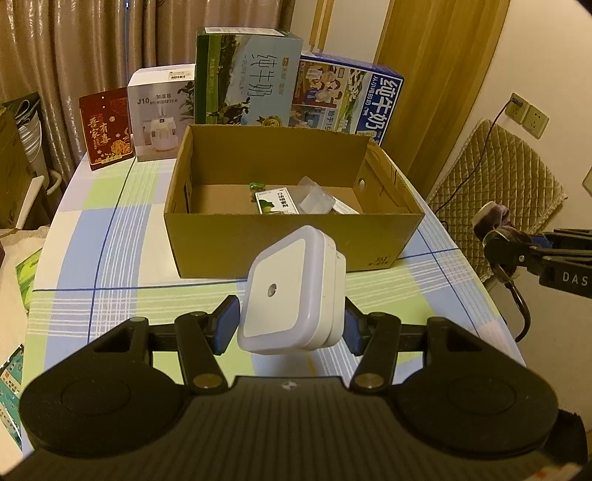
Please tell me the depth of the spot at pixel (219, 17) as seen from the camera.

97.2 cm.

In this picture, how far from the camera is the spot at pixel (72, 346)?

26.0 cm.

camera to the spot at pixel (332, 50) distance pls

80.9 cm.

For the log: distance between the spot at pixel (72, 346) and the spot at pixel (332, 50)?

106.1 cm.

